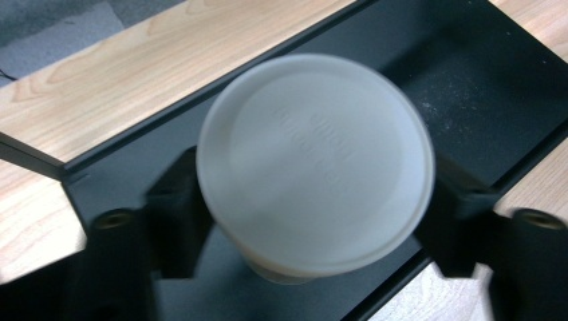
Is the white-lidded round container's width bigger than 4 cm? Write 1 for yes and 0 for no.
1
